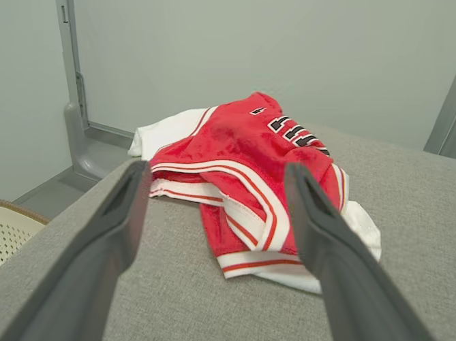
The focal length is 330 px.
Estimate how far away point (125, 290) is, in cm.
24.4
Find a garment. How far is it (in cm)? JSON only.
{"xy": [217, 150], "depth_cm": 34.8}
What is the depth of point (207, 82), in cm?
88.6
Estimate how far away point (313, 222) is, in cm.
8.2
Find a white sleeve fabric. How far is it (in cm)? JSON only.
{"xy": [172, 129], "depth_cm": 43.5}
